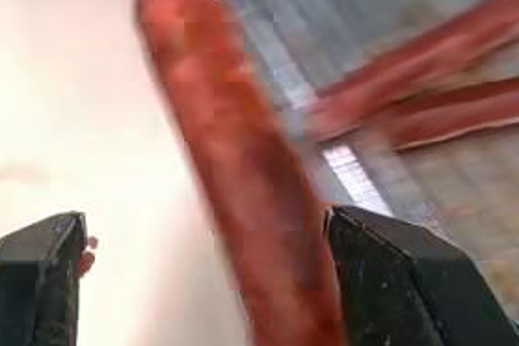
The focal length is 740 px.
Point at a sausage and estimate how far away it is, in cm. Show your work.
Position in the image: (265, 207)
Edges: (219, 233), (317, 198)
Size in pixels = sqrt((317 - 219)**2 + (233 - 198)**2) = 104 px
Actual size ~ 1.6 cm
Distance = focal length * actual size / size in pixels = 740 * 1.6 / 104 = 11.4 cm
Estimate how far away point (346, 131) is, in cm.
25.0
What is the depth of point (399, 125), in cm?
24.1
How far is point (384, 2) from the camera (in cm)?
27.4
